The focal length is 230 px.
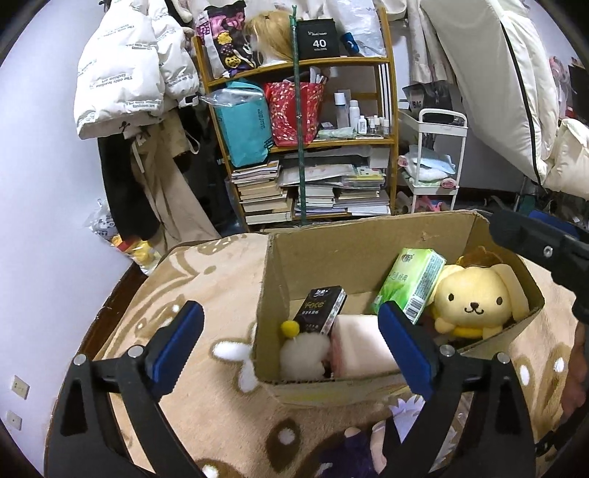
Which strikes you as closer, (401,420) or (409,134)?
(401,420)

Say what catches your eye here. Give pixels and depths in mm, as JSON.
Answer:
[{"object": "black tissue pack", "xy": [322, 309], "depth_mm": 220}, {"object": "beige patterned blanket", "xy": [206, 294], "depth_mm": 313}, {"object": "white fluffy toy", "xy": [304, 353], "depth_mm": 173}, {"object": "pink sponge block", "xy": [363, 348], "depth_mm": 164}, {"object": "cardboard box", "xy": [368, 250], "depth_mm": 231}]

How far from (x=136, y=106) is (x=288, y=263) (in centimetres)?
59.6

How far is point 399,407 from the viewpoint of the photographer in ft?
0.443

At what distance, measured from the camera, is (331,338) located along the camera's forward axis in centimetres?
18.6

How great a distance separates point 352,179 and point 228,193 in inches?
20.85

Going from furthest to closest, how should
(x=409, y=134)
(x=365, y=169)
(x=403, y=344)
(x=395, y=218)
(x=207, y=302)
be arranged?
(x=365, y=169)
(x=409, y=134)
(x=207, y=302)
(x=395, y=218)
(x=403, y=344)

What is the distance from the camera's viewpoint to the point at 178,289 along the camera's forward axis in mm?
339

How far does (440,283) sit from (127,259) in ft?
4.097

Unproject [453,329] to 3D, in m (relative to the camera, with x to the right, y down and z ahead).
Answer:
(0.145, 0.080, 0.153)

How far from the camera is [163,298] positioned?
329mm

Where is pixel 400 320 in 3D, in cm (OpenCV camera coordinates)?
(4.8, 3.5, 8.7)

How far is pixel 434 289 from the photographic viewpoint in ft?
0.574

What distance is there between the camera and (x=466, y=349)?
9.4cm

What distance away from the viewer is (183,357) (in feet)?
0.255

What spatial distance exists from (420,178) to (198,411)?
0.850 meters

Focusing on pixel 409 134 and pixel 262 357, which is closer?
pixel 262 357

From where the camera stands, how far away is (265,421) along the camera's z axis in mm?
168
